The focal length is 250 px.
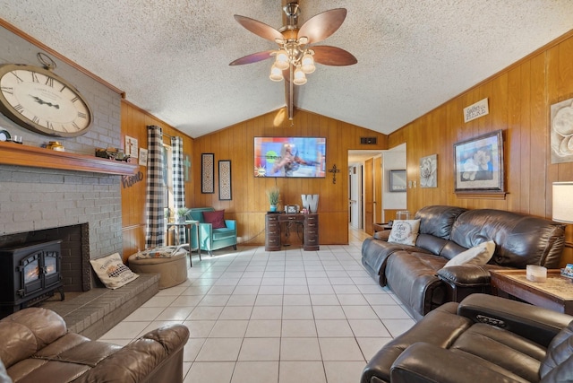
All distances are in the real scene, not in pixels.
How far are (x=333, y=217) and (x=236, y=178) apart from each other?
240cm

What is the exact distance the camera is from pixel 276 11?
2371 millimetres

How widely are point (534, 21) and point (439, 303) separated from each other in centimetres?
243

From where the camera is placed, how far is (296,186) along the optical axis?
18.6ft

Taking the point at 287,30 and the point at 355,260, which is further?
the point at 355,260

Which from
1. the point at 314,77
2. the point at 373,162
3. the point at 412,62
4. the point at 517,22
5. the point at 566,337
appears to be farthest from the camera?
the point at 373,162

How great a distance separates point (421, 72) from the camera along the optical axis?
300cm

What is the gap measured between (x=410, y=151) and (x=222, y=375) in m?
4.67

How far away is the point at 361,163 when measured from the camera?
778 centimetres

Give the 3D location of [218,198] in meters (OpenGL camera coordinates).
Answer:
(-1.55, -0.16, -5.65)

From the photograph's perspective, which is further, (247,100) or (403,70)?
(247,100)

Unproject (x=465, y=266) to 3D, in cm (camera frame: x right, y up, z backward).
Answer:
(148, -62, -204)

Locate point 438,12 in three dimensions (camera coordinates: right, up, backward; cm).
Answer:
(127, 150, -206)

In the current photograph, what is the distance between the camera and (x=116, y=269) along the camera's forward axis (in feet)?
8.87

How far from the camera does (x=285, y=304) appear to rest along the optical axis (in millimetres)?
2729

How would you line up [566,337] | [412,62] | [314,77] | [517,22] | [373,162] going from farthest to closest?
[373,162] > [314,77] > [412,62] > [517,22] > [566,337]

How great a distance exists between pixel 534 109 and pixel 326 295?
2.82 metres

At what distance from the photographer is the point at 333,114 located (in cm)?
536

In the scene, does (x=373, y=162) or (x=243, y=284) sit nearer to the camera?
(x=243, y=284)

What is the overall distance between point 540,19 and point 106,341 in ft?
14.4

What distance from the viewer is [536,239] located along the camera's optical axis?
201 cm

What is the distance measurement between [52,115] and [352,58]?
2624 millimetres

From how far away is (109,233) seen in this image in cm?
284
